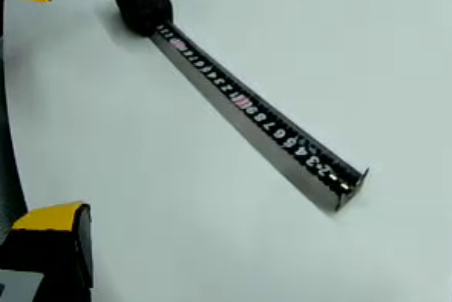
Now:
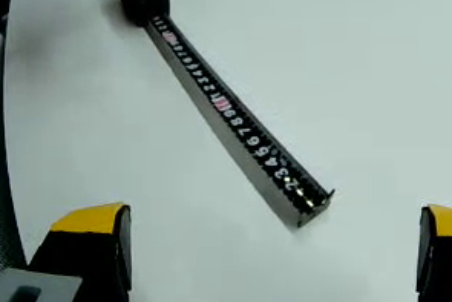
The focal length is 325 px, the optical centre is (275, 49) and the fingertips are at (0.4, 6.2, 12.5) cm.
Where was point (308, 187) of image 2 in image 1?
[340, 170]
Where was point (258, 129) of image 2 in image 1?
[282, 122]
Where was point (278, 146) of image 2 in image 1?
[305, 136]
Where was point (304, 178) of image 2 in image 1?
[335, 163]
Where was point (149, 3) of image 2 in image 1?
[153, 12]
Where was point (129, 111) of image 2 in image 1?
[145, 117]
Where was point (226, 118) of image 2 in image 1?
[249, 115]
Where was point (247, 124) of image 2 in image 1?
[271, 119]
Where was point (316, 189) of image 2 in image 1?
[349, 172]
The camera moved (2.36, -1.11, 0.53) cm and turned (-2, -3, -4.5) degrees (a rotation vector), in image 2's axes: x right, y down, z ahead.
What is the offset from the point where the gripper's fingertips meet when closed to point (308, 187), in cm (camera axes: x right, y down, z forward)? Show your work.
In image 1: (340, 170)
Lens distortion: noticeable, but triangulation still works here
Without the rotation = (340, 170) rotated by (2, 3, 4.5) degrees = (348, 164)
Disparity in x = 348 - 308 = 40 px
Pixels from centre = 348 - 275 = 73 px
Depth = (focal length · move right - pixels from centre · move ahead) / disparity = (325 · 2.36 - 73 · 0.53) / 40 = (767 - 38.69) / 40 = 728.31 / 40 = 18.2 cm
Right of the camera ≈ 1.9 cm
Down from the camera ≈ 8.2 cm
From the fingertips = (right, down, depth) - fingertips = (1.9, 8.2, 18.2) - (0.4, 6.2, 12.5) = (1.5, 2.0, 5.7) cm
If I closed now, would that point be between the fingertips? no
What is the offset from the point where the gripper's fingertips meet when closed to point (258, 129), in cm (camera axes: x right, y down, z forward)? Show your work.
In image 1: (282, 122)
Lens distortion: small
Without the rotation = (282, 122) rotated by (2, 3, 4.5) degrees = (294, 111)
Disparity in x = 294 - 258 = 36 px
Pixels from centre = 294 - 275 = 19 px
Depth = (focal length · move right - pixels from centre · move ahead) / disparity = (325 · 2.36 - 19 · 0.53) / 36 = (767 - 10.07) / 36 = 756.93 / 36 = 21.0 cm
Right of the camera ≈ -1.2 cm
Down from the camera ≈ 5.3 cm
From the fingertips = (right, down, depth) - fingertips = (-1.2, 5.3, 21.0) - (0.4, 6.2, 12.5) = (-1.6, -0.9, 8.5) cm
If I closed now, would that point be between the fingertips? no
